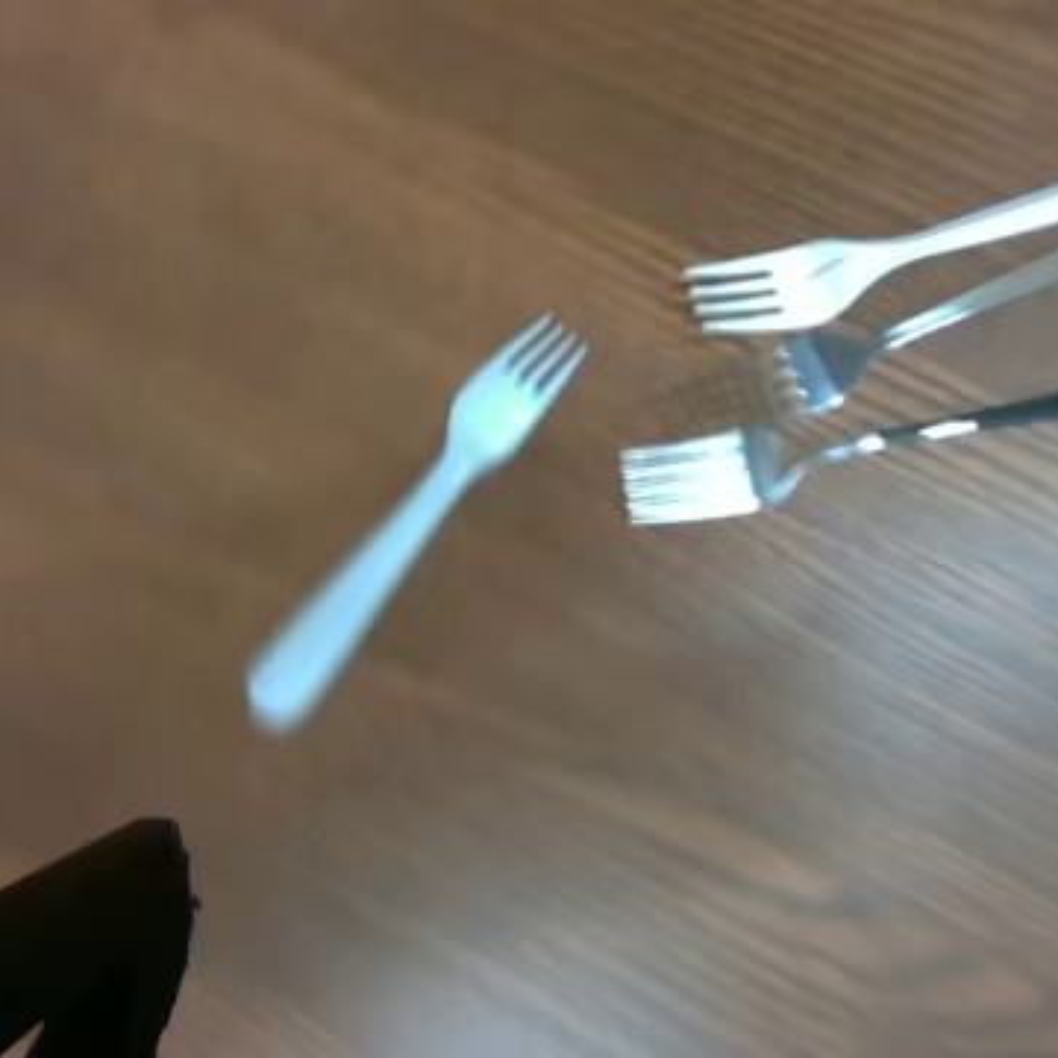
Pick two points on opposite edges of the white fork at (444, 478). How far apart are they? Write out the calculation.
Physical size ≈ 16.4 cm
Opposite edges: (258, 724), (560, 326)
Size in the image = √((560 - 258)² + (724 - 326)²) = 500 px
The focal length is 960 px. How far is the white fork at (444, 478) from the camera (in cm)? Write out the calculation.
Depth = focal length × physical size / size in the image = 960 × 16.4 / 500 = 31.5 cm
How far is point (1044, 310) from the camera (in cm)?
30.6
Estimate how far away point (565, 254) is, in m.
0.316
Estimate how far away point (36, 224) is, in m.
0.329
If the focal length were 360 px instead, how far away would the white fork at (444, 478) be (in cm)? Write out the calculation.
Depth = focal length × physical size / size in the image = 360 × 16.4 / 500 = 11.8 cm
